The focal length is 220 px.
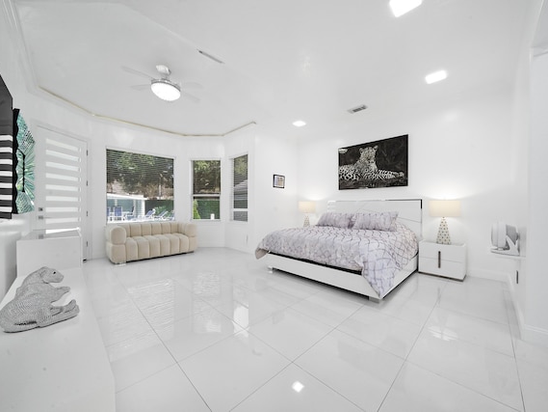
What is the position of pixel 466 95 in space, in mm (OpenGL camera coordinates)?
(2980, 1706, -3183)

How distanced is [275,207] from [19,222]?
12.9ft

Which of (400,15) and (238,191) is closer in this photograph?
(400,15)

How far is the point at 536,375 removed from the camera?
1.28 meters

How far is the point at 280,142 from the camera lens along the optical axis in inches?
212

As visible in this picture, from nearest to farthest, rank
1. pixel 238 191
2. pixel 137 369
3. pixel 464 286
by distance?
pixel 137 369, pixel 464 286, pixel 238 191

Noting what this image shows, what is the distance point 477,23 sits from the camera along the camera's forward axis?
6.42ft

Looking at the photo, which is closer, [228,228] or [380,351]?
[380,351]

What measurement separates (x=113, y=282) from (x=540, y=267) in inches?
182

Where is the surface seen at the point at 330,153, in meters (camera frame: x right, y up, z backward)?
(1.34, 1.20, -4.99)

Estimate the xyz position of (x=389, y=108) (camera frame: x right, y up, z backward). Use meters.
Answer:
(2.07, 1.73, -3.76)

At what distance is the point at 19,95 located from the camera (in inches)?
106

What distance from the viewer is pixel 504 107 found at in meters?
2.89

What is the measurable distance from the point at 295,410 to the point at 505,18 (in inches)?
139

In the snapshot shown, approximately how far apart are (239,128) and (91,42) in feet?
9.58

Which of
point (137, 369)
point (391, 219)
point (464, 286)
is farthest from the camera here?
point (391, 219)

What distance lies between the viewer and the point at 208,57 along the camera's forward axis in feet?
8.63

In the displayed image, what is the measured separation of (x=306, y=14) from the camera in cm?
196

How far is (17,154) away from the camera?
2312 mm

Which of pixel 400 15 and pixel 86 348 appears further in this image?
pixel 400 15

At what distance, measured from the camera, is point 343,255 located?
100 inches

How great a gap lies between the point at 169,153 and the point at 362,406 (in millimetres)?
5798

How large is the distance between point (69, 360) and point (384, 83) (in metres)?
3.97
